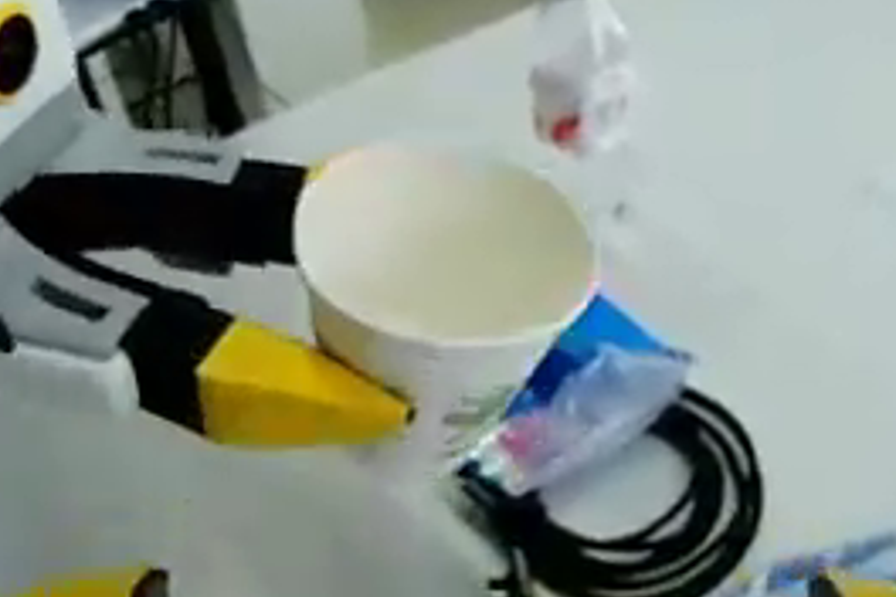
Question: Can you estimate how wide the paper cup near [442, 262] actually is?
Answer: 71 mm

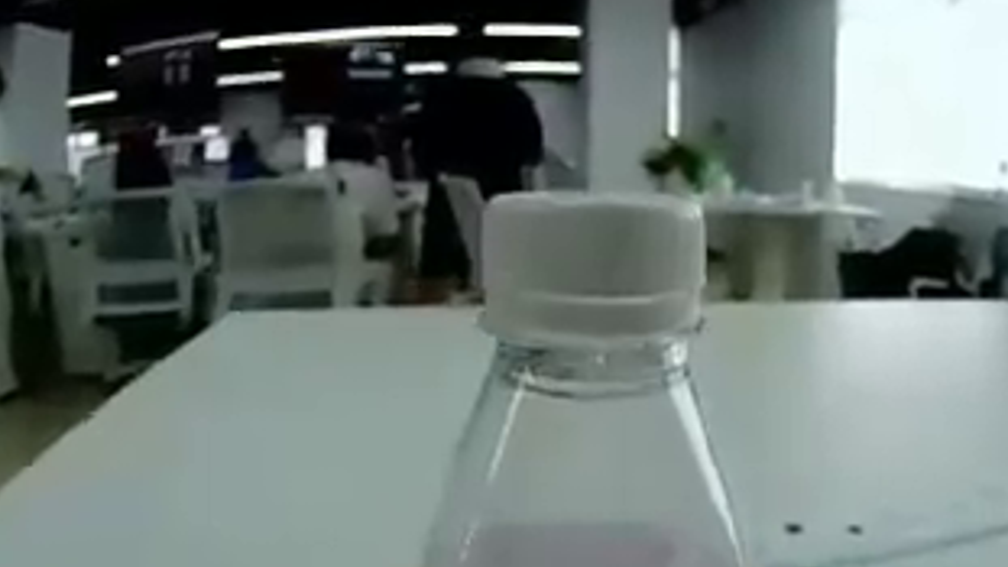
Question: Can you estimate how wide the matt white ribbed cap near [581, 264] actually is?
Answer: 19 mm

